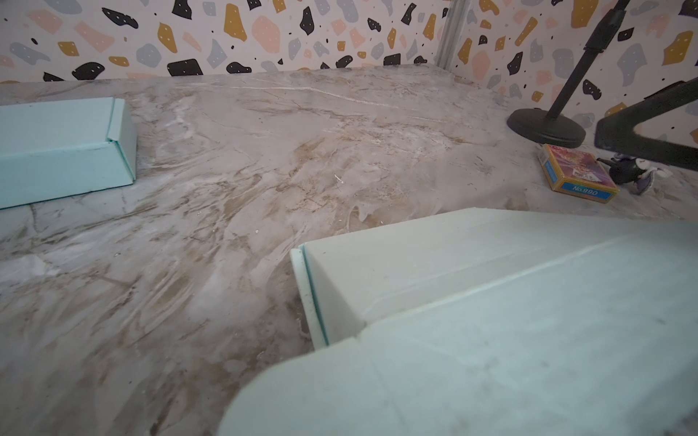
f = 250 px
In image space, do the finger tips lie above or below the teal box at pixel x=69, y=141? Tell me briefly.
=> In the image, the finger tips are below the teal box at pixel x=69, y=141.
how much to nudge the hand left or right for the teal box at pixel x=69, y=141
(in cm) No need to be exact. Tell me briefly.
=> Probably 24 cm to the left.
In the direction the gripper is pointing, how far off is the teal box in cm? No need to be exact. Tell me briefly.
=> The teal box: 16 cm.
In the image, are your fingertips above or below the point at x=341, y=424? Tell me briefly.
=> The fingertips appear above the point at x=341, y=424 in the image.
